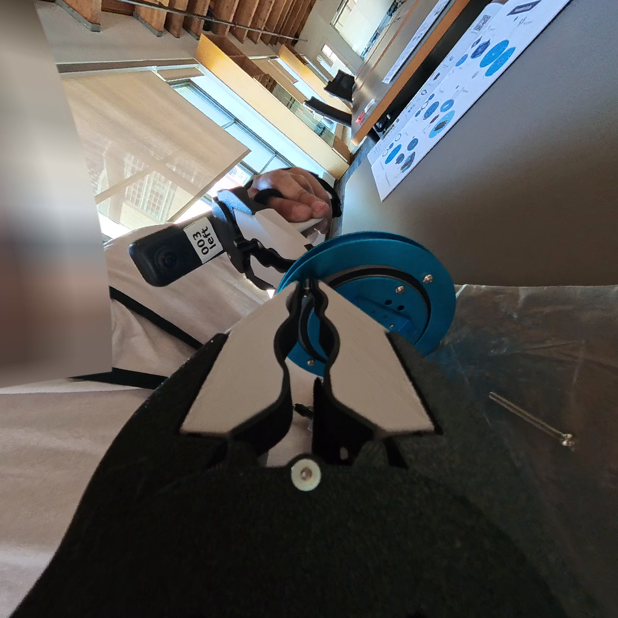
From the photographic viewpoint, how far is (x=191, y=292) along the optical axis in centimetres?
32.8

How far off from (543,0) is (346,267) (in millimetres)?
467

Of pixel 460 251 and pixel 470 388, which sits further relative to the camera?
pixel 460 251

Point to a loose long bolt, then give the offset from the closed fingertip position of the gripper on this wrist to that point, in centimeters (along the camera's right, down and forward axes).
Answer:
(531, 419), offset (10.6, 6.8, -3.0)

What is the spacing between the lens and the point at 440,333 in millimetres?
173

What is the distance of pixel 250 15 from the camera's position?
182.57 inches

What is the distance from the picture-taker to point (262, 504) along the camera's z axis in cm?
4.7

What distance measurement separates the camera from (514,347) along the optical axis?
0.146 meters

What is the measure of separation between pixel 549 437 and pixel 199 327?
311mm

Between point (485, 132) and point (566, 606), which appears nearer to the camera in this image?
point (566, 606)

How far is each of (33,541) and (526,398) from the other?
29.3cm

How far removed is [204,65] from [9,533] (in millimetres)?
5462

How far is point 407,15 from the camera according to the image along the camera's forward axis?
1.655 metres

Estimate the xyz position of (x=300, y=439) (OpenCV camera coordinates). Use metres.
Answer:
(-0.010, 0.149, 0.297)

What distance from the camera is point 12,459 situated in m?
0.171

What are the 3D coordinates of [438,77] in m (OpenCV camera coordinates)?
(0.241, -0.430, 0.481)

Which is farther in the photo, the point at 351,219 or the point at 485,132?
the point at 351,219

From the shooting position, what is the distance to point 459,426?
0.064 m

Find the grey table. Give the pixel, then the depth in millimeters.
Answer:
(535, 200), 184 millimeters
